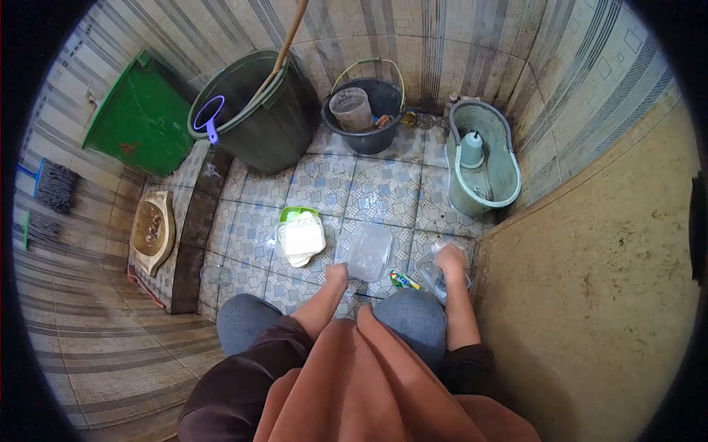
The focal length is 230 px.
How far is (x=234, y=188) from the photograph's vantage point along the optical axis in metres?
0.937

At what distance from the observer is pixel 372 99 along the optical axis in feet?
2.596

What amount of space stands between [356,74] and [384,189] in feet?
1.514

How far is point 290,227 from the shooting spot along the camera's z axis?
75.8 centimetres

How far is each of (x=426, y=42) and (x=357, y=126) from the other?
15.38 inches

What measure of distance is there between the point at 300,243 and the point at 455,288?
504mm

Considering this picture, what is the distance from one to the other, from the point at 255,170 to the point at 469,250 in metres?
0.947

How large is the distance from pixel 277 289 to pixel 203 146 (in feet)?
2.396

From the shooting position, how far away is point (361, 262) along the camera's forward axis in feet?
2.386

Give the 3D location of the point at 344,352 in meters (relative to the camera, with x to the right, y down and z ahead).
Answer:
(-0.024, 0.189, 0.305)

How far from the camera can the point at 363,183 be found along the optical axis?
0.833 m

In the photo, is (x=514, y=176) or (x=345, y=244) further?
(x=345, y=244)

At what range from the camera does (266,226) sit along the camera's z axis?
2.824ft

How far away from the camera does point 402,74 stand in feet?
2.162

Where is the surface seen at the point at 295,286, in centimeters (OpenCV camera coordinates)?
(-23.6, 21.4, 79.0)

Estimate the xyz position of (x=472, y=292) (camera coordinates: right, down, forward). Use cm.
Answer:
(33.1, 19.0, 59.0)

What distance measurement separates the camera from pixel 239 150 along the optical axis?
0.759 metres

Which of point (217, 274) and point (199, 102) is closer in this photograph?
point (199, 102)

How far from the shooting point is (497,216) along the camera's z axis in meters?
0.689

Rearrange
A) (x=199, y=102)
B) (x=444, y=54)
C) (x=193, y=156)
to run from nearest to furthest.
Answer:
(x=444, y=54), (x=199, y=102), (x=193, y=156)

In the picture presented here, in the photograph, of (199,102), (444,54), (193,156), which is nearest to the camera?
(444,54)

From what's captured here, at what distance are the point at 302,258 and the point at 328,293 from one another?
1.009ft
